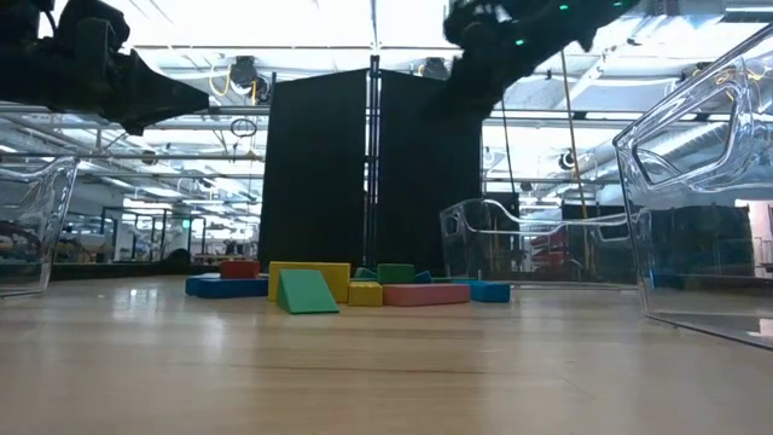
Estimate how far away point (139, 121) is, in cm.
43.3
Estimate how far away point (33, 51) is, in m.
0.368
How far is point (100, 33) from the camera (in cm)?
33.0
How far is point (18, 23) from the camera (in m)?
0.381
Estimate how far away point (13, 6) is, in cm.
36.8
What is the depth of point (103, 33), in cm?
33.1
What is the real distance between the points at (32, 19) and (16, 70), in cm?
6.3
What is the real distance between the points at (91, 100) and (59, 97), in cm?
2.9
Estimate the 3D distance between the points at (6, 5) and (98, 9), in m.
0.072
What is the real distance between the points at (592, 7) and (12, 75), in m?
0.586
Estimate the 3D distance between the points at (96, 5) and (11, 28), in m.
0.077
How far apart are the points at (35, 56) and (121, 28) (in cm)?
9.0
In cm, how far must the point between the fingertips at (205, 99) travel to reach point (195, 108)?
1.6
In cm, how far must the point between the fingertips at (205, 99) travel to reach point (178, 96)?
3.3
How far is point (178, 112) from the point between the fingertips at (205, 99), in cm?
3.4
